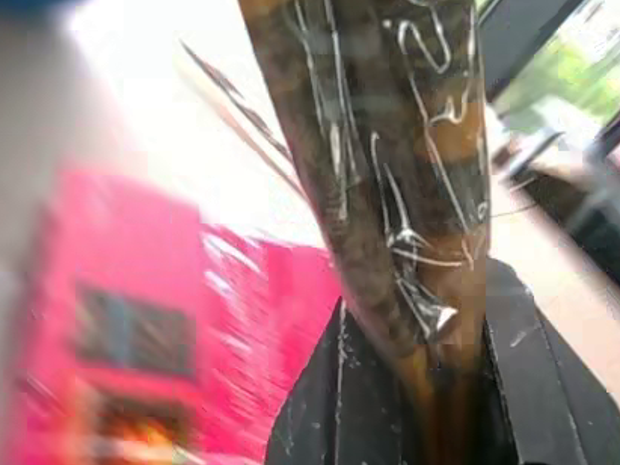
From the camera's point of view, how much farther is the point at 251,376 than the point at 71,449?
About 5.8 centimeters

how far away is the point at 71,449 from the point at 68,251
About 8.0 centimeters

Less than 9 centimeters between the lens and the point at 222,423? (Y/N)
N

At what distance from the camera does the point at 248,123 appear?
About 43.5 centimeters

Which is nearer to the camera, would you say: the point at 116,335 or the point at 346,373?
The point at 346,373

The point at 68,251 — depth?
About 23.1 centimeters

